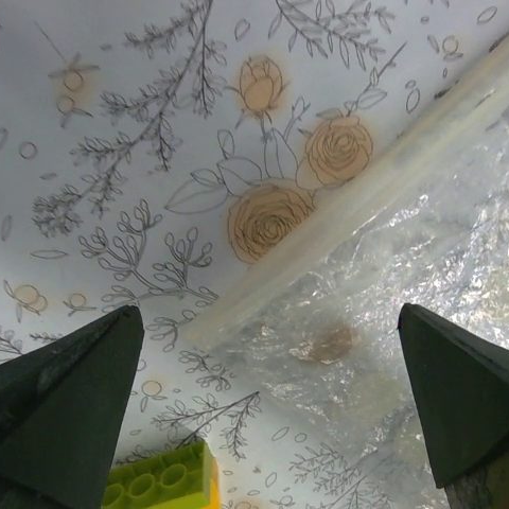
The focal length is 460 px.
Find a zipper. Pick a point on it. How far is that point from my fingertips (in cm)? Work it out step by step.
Where the fingertips would meet: pixel (270, 316), depth ≈ 14.9 cm
Zipper: pixel (390, 170), depth ≈ 18.9 cm
Forward = object depth − fingertip depth = 18.9 − 14.9 = 4.0 cm
Right of the fingertips ≈ 4.9 cm
Down from the fingertips ≈ -5.5 cm
Straight-line distance = √(forward² + right² + down²) = √(4.0² + 4.9² + (-5.5)²) = 8.4 cm
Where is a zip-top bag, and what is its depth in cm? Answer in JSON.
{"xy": [497, 264], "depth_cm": 21.0}
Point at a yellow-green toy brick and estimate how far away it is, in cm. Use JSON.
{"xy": [163, 483], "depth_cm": 21.7}
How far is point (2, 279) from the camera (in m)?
0.188
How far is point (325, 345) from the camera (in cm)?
21.7
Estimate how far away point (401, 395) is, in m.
0.233
